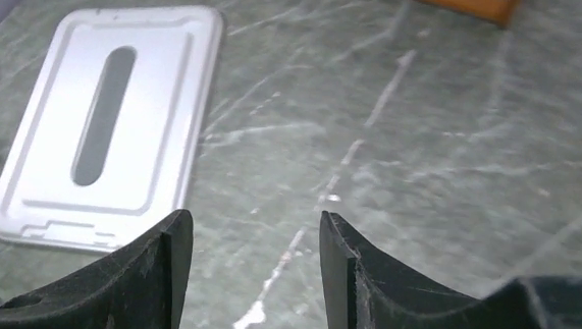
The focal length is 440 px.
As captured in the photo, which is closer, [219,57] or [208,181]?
[208,181]

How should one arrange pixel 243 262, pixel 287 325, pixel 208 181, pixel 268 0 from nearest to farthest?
pixel 287 325 < pixel 243 262 < pixel 208 181 < pixel 268 0

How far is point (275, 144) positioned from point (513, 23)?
10.53 inches

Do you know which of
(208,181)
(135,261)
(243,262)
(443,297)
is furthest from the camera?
(208,181)

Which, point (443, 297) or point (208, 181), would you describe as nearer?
point (443, 297)

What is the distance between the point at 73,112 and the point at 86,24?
4.97 inches

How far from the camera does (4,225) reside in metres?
0.439

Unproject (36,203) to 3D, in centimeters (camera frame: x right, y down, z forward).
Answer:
(-26.4, 4.0, 44.5)

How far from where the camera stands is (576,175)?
1.263 feet

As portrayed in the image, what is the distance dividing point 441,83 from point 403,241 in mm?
164

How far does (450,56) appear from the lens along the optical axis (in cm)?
44.8

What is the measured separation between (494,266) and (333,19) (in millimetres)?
297

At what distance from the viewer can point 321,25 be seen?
0.489 meters

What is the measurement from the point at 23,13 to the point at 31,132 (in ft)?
0.676

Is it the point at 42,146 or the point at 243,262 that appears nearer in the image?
the point at 243,262

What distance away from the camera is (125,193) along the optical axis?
1.418ft

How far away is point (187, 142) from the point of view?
1.457 ft

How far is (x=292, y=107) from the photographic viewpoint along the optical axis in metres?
0.455

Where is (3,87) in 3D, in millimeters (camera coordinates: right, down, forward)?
(-358, -96, 532)

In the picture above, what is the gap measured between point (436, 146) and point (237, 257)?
210 mm

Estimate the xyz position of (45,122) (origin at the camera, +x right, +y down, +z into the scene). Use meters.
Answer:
(-0.276, -0.047, 0.483)

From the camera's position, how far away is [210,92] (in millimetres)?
477

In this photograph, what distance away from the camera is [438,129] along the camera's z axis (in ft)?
1.380
